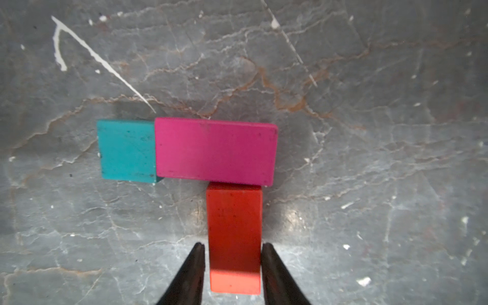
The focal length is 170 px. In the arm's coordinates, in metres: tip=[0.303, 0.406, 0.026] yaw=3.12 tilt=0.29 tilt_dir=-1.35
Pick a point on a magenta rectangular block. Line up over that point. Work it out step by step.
Magenta rectangular block: at (204, 149)
Going straight down, the gripper lands at: (237, 250)
Offset right in the picture ≈ -0.016 m
Offset up in the picture ≈ 0.053 m
Picture right, in the arm's axes = (cos(yaw), sin(yaw)) = (cos(3.12), sin(3.12)) = (-1.000, 0.022)
Picture up, in the arm's axes = (-sin(yaw), cos(yaw)) = (-0.022, -1.000)
Move = offset right × picture right + offset up × picture up = -0.016 × (-1.000, 0.022) + 0.053 × (-0.022, -1.000) = (0.015, -0.053) m
Target = tip + move = (0.303, 0.406) + (0.015, -0.053) = (0.318, 0.353) m
Distance to move = √(0.015² + (-0.053)²) = 0.055 m
Lined up before moving (within 0.02 m)? 0.055 ≥ 0.02, so no
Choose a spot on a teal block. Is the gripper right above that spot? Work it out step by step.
Teal block: at (126, 138)
Going straight down, the gripper lands at: (237, 250)
Offset right in the picture ≈ -0.056 m
Offset up in the picture ≈ 0.058 m
Picture right, in the arm's axes = (cos(yaw), sin(yaw)) = (cos(3.12), sin(3.12)) = (-1.000, 0.022)
Picture up, in the arm's axes = (-sin(yaw), cos(yaw)) = (-0.022, -1.000)
Move = offset right × picture right + offset up × picture up = -0.056 × (-1.000, 0.022) + 0.058 × (-0.022, -1.000) = (0.055, -0.059) m
Target = tip + move = (0.303, 0.406) + (0.055, -0.059) = (0.358, 0.347) m
Distance to move = √(0.055² + (-0.059)²) = 0.081 m
Lined up (within 0.02 m)? 0.081 ≥ 0.02, so no
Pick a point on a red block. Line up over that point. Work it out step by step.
Red block: at (234, 201)
Going straight down, the gripper lands at: (237, 250)
Offset right in the picture ≈ -0.002 m
Offset up in the picture ≈ 0.028 m
Picture right, in the arm's axes = (cos(yaw), sin(yaw)) = (cos(3.12), sin(3.12)) = (-1.000, 0.022)
Picture up, in the arm's axes = (-sin(yaw), cos(yaw)) = (-0.022, -1.000)
Move = offset right × picture right + offset up × picture up = -0.002 × (-1.000, 0.022) + 0.028 × (-0.022, -1.000) = (0.001, -0.028) m
Target = tip + move = (0.303, 0.406) + (0.001, -0.028) = (0.304, 0.378) m
Distance to move = √(0.001² + (-0.028)²) = 0.028 m
Lined up before moving (within 0.02 m)? 0.028 ≥ 0.02, so no
